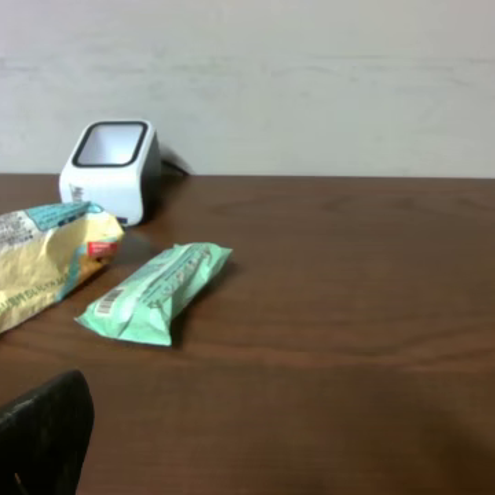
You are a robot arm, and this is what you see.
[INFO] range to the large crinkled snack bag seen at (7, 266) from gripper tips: 0.346 m.
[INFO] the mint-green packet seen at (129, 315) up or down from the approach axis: Down.
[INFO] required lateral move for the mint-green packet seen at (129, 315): Left.
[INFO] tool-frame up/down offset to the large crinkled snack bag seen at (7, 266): 0.087 m down.
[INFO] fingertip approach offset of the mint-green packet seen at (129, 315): 0.204 m.
